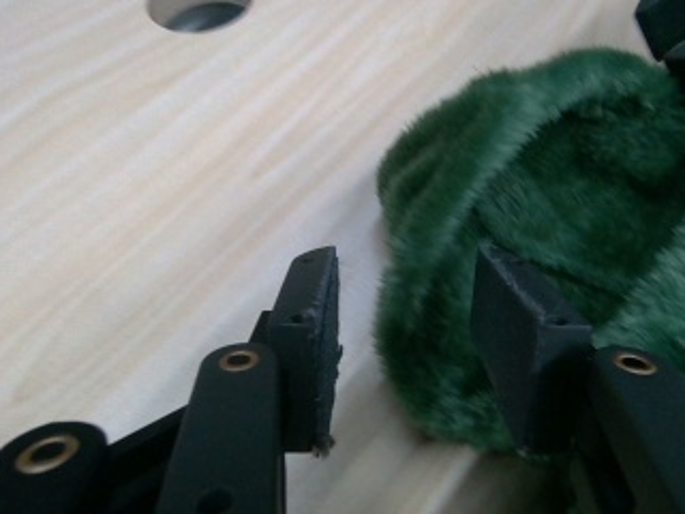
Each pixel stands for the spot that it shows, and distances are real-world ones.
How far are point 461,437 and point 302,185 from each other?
10.1 cm

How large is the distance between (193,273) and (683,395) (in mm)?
137

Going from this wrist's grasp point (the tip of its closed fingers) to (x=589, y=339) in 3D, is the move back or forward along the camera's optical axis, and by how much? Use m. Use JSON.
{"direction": "back", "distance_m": 0.043}

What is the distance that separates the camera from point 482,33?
0.209 meters

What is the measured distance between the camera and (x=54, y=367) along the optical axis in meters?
0.143

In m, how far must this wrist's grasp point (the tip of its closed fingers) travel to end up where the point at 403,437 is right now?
0.047

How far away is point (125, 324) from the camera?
0.489ft

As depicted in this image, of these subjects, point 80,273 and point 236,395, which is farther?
point 80,273

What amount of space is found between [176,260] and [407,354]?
8.4 centimetres

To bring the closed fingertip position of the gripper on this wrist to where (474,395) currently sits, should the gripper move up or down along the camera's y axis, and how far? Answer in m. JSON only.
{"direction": "down", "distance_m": 0.029}

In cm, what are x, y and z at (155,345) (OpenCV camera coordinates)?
(-5.7, 2.7, 14.5)

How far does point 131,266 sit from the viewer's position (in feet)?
0.521

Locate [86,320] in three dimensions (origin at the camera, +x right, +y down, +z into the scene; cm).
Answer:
(-8.1, 2.0, 15.0)

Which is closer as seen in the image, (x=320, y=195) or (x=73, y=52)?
(x=320, y=195)

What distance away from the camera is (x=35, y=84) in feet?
0.661

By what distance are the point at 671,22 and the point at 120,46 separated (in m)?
0.215

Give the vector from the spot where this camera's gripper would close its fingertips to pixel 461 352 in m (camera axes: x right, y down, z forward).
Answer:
(0.016, 0.018, 0.009)

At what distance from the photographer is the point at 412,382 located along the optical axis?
128 mm

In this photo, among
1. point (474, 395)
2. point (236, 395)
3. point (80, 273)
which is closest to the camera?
point (236, 395)

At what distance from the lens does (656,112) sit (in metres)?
0.128

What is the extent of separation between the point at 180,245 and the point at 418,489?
0.353ft

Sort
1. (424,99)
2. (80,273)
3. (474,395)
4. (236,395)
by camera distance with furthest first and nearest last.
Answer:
(424,99) > (80,273) > (474,395) > (236,395)

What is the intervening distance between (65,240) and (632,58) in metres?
0.187

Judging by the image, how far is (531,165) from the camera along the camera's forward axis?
0.461 ft

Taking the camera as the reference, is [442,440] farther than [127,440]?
Yes

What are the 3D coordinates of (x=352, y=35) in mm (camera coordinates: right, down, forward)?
(5, -100, 210)

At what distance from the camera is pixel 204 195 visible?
0.171m
